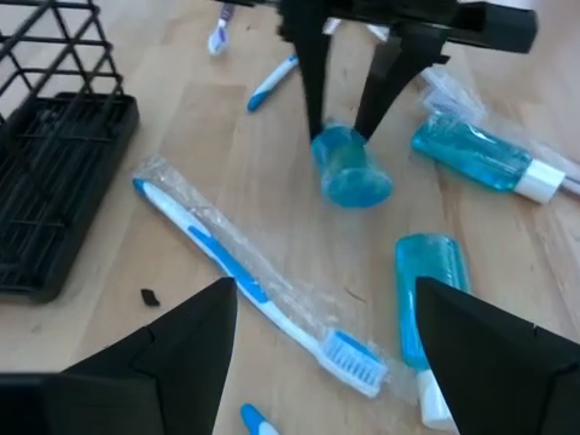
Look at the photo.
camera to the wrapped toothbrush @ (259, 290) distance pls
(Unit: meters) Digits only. 0.197
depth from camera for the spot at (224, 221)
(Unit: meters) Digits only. 0.229
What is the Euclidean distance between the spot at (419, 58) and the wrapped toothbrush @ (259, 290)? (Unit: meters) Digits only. 0.151
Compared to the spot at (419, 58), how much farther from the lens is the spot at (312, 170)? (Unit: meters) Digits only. 0.045
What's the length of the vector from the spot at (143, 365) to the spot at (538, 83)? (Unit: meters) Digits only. 0.374
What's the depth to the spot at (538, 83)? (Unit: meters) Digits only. 0.325
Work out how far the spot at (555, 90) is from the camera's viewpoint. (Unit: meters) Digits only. 0.320
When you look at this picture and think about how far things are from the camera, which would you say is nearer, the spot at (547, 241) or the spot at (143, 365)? spot at (143, 365)
